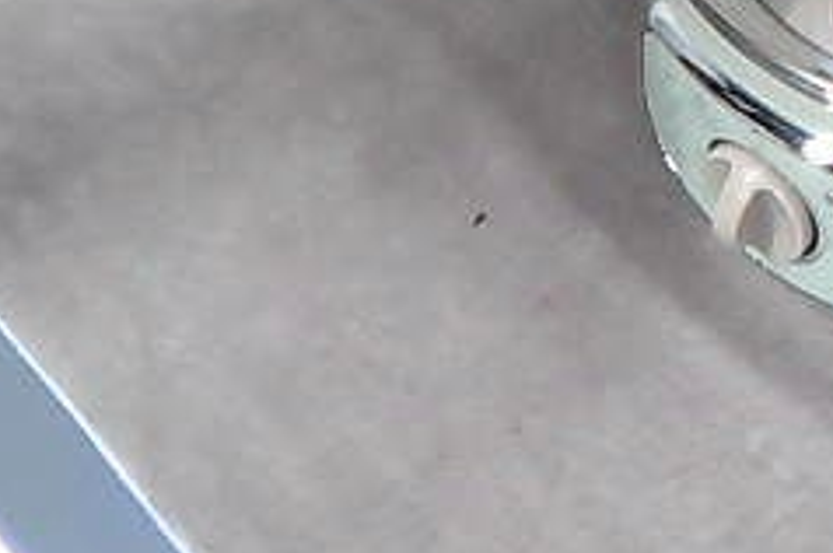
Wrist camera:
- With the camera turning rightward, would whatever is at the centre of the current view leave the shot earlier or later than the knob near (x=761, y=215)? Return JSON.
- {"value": "earlier"}
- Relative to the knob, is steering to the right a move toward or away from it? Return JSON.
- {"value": "toward"}
